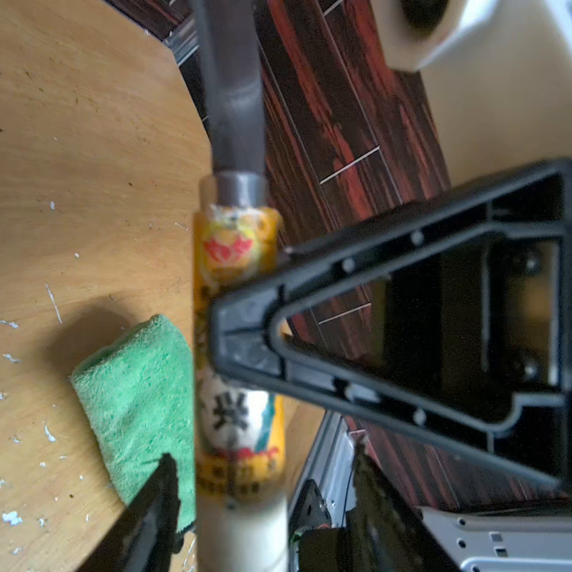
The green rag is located 15.7 cm from the end effector's fingertips.
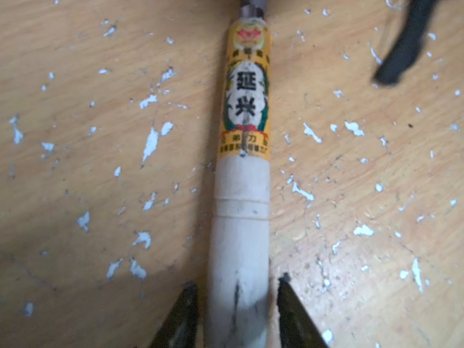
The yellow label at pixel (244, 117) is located 6.8 cm from the end effector's fingertips.
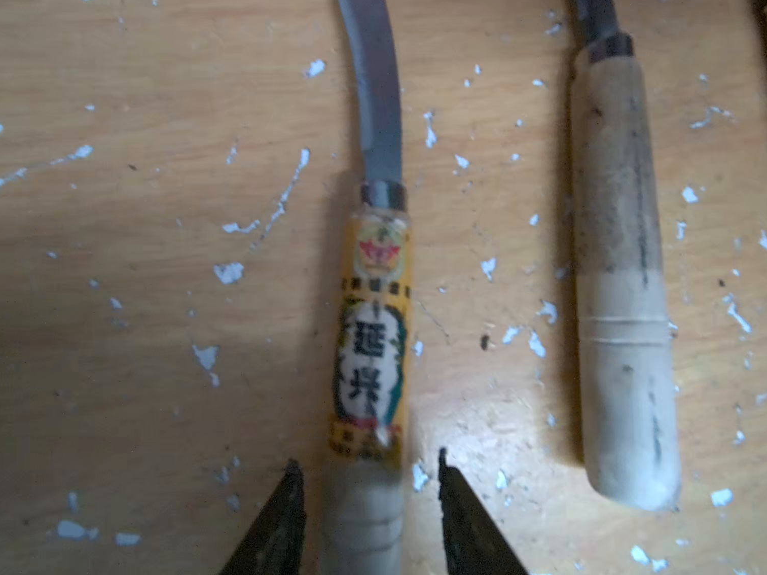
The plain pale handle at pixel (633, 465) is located 7.5 cm from the end effector's fingertips.
